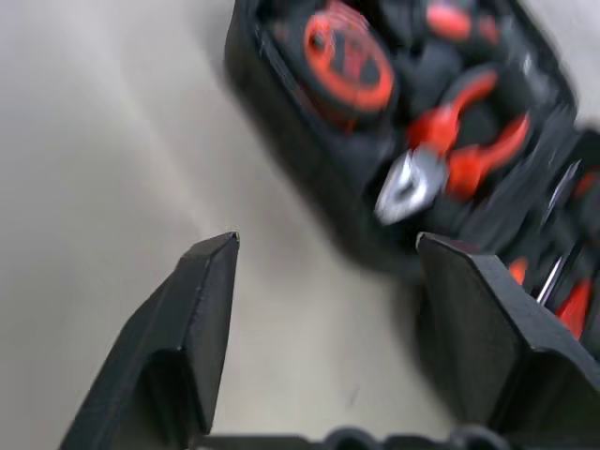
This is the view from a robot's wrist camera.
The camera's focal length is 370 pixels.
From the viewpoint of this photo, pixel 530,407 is 65 millimeters away.
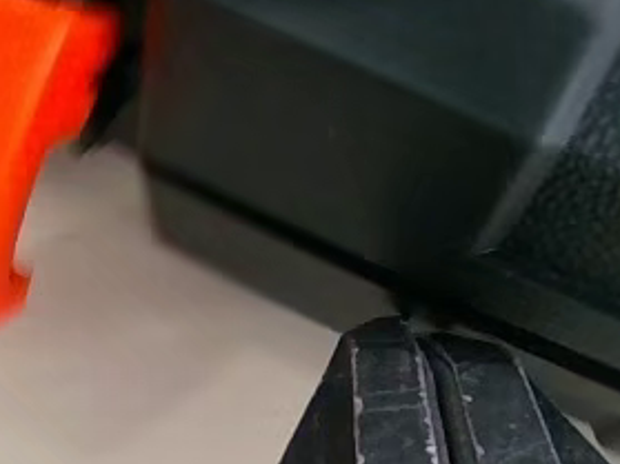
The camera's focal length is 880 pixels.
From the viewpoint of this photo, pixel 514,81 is 72 millimeters away.
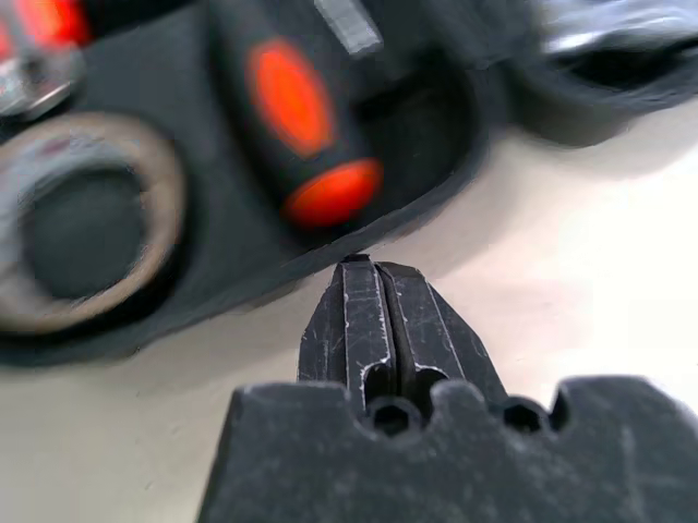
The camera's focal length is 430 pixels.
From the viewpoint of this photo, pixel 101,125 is 111 millimeters away.
